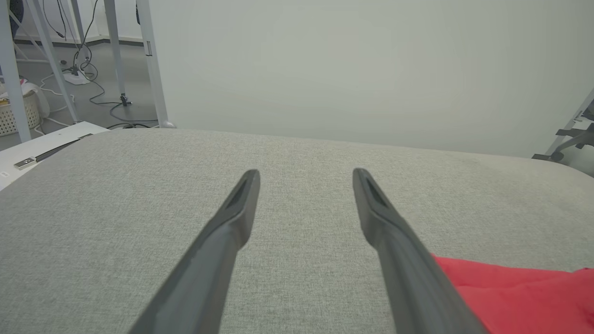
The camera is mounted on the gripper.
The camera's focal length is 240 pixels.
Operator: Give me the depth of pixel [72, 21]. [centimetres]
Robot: About 161.7 centimetres
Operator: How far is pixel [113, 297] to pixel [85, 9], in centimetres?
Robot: About 250.4 centimetres
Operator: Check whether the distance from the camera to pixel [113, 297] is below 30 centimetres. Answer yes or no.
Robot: Yes
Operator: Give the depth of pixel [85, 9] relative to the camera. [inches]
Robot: About 65.8 inches
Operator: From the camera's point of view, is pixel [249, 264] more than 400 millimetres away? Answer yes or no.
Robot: No
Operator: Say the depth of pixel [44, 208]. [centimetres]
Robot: About 22.0 centimetres
